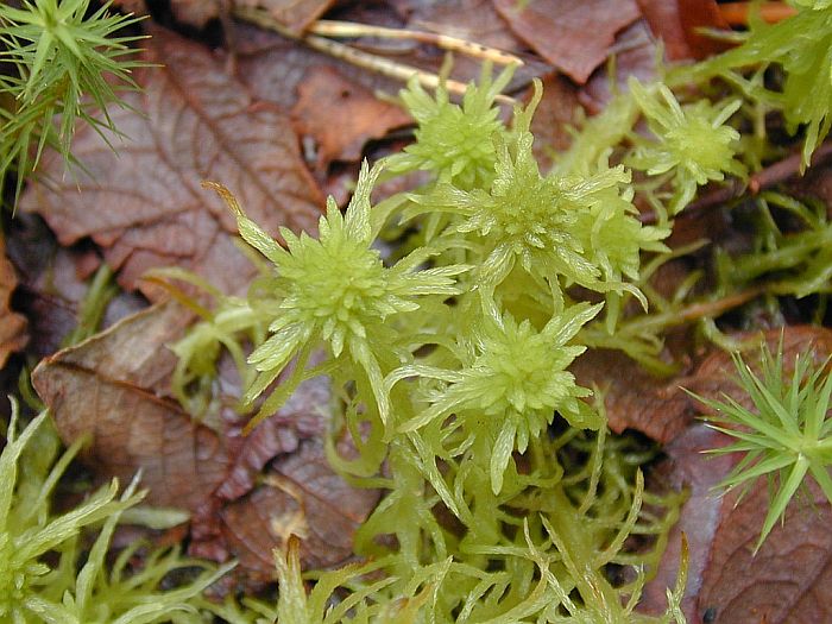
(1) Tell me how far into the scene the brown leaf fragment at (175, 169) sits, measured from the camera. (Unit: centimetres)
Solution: 11.6 cm, roughly.
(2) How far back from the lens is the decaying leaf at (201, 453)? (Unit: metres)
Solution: Roughly 0.110 m from the viewpoint.
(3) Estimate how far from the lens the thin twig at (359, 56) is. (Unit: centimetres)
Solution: The depth is 12.0 cm.
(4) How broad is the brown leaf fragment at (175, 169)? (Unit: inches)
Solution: It's about 1.0 in across.
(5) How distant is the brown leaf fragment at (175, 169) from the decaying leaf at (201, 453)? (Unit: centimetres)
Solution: About 2.7 cm apart.
